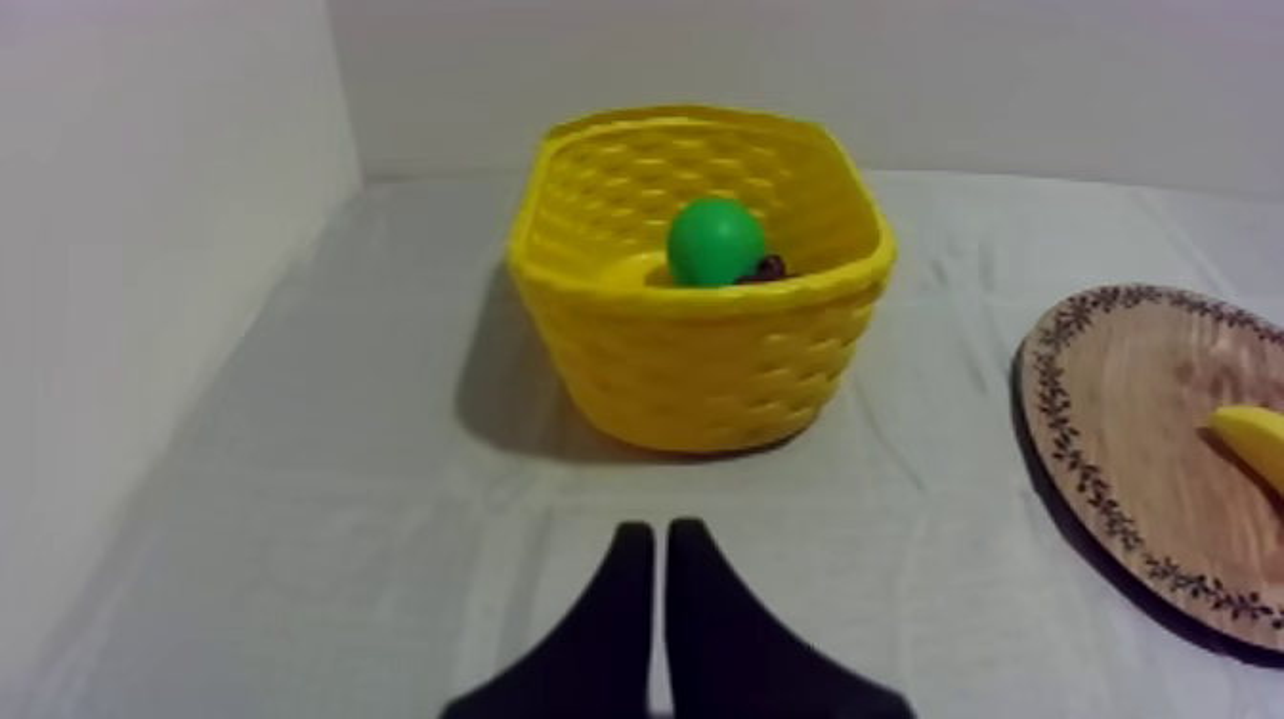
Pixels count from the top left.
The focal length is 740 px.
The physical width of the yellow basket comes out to 0.167 m.
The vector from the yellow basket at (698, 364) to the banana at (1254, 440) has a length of 0.334 m.
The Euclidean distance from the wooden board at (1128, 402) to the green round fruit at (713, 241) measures 0.275 m.
